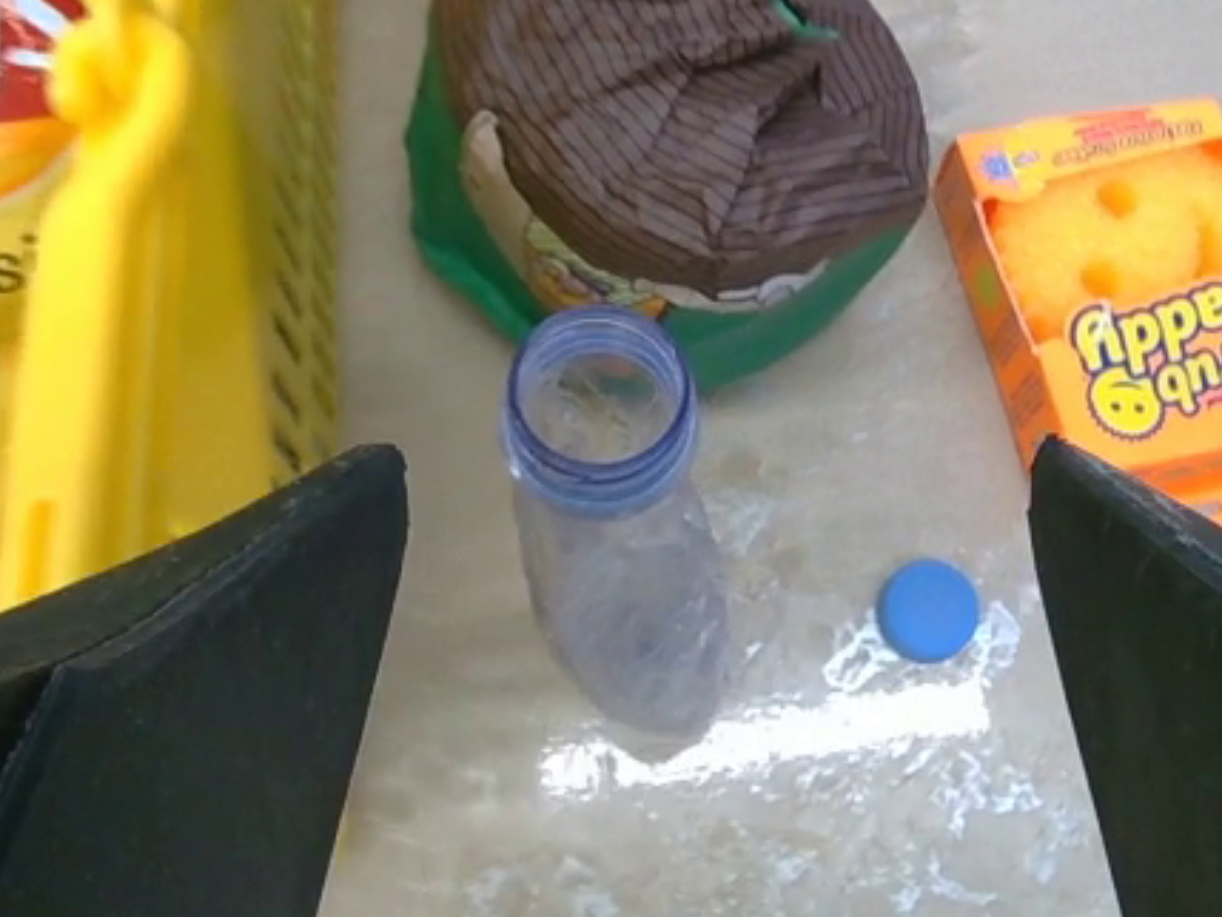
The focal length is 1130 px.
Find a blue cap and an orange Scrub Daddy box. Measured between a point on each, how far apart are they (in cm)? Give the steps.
Blue cap: at (930, 610), depth ≈ 36.6 cm
Orange Scrub Daddy box: at (1157, 303), depth ≈ 38.2 cm
Offset in the image plane ≈ 12.9 cm
Depth offset = 38.2 − 36.6 = 1.6 cm
Straight-line distance = √(offset in the image plane² + depth offset²) = √(12.9² + 1.6²) = 13.0 cm
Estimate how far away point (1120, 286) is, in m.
0.389
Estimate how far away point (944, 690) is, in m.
0.366
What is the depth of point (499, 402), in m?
0.404
